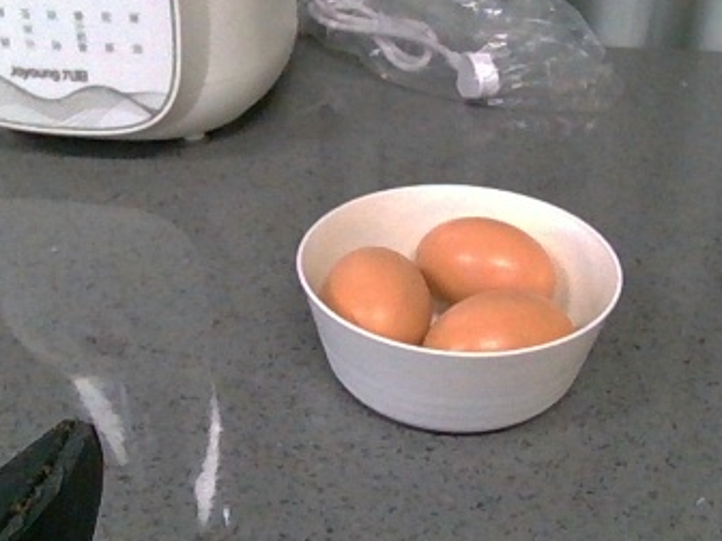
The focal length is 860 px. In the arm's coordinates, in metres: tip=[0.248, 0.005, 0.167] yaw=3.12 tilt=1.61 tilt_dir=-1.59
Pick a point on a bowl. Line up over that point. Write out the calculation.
Bowl: at (439, 391)
Going straight down, the gripper lands: below the picture
Offset right in the picture: about 0.014 m
Offset up in the picture: about 0.151 m
Picture right, in the arm's axes = (cos(yaw), sin(yaw)) = (cos(3.12), sin(3.12)) = (-1.000, 0.022)
Picture up, in the arm's axes = (-sin(yaw), cos(yaw)) = (-0.022, -1.000)
Move = offset right * picture right + offset up * picture up = 0.014 * (-1.000, 0.022) + 0.151 * (-0.022, -1.000) = (-0.017, -0.151) m
Goal = tip + move = (0.248, 0.005) + (-0.017, -0.151) = (0.231, -0.146) m
Length of the move = sqrt((-0.017)^2 + (-0.151)^2) = 0.152 m
Lined up to begin with (within 0.02 m)? 0.152 >= 0.02, so no
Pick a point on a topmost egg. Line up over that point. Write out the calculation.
Topmost egg: at (469, 254)
Going straight down, the gripper lands: below the picture
Offset right in the picture: about 0.030 m
Offset up in the picture: about 0.218 m
Picture right, in the arm's axes = (cos(yaw), sin(yaw)) = (cos(3.12), sin(3.12)) = (-1.000, 0.022)
Picture up, in the arm's axes = (-sin(yaw), cos(yaw)) = (-0.022, -1.000)
Move = offset right * picture right + offset up * picture up = 0.030 * (-1.000, 0.022) + 0.218 * (-0.022, -1.000) = (-0.035, -0.217) m
Goal = tip + move = (0.248, 0.005) + (-0.035, -0.217) = (0.213, -0.212) m
Length of the move = sqrt((-0.035)^2 + (-0.217)^2) = 0.220 m
Lined up to begin with (within 0.02 m)? 0.220 >= 0.02, so no
